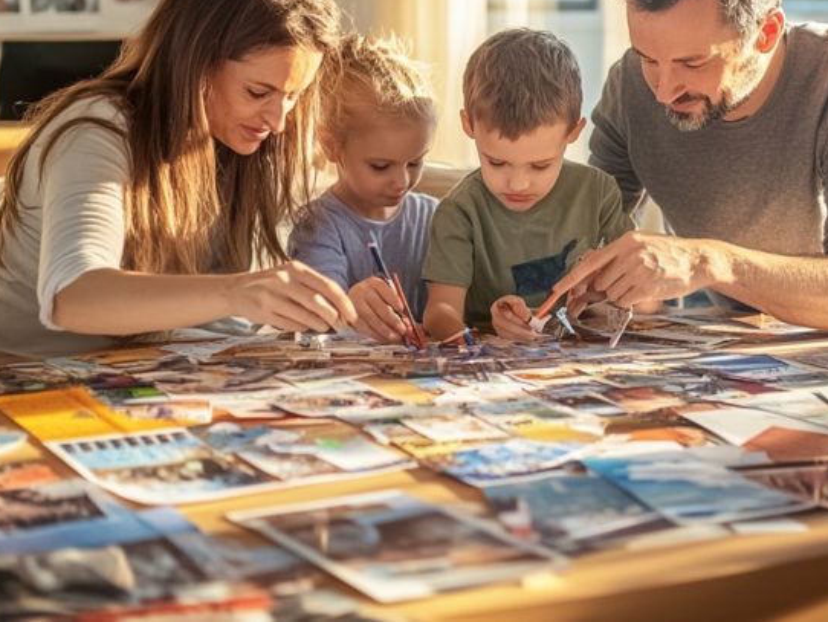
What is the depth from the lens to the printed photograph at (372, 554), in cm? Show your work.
Edges: (229, 517), (555, 560)
Real size across the line of sight ≈ 20.8 cm
Size in the image = sqrt((555 - 229)^2 + (560 - 517)^2) = 329 px
Focal length ≈ 1530 px
Distance = focal length * real size / size in the image = 1530 * 20.8 / 329 = 96.7 cm
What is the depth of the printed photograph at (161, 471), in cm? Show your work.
Edges: (46, 443), (274, 482)
Real size across the line of sight ≈ 17.5 cm
Size in the image = sqrt((274 - 46)^2 + (482 - 443)^2) = 231 px
Distance = focal length * real size / size in the image = 1530 * 17.5 / 231 = 115.9 cm
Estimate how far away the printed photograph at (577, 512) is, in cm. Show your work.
Edges: (483, 490), (670, 526)
Real size across the line of sight ≈ 12.9 cm
Size in the image = sqrt((670 - 483)^2 + (526 - 490)^2) = 190 px
Distance = focal length * real size / size in the image = 1530 * 12.9 / 190 = 103.9 cm
